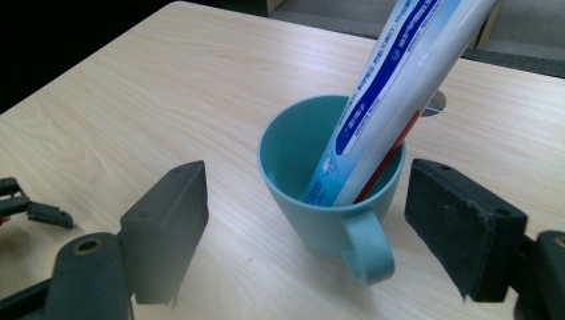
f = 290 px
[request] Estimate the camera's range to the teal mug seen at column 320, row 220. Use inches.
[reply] 6 in.
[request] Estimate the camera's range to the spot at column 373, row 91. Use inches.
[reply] 6 in.
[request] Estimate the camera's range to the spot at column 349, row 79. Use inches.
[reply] 14 in.
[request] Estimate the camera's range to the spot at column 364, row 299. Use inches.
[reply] 8 in.
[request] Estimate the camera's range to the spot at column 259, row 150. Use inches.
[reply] 7 in.
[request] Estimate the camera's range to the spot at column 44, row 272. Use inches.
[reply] 11 in.
